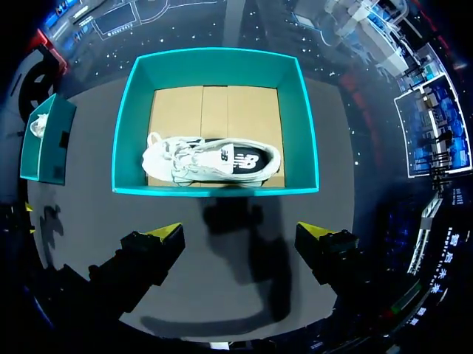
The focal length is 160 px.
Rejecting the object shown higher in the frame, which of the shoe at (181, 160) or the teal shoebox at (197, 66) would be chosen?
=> The shoe
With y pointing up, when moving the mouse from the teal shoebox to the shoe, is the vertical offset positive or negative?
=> Negative
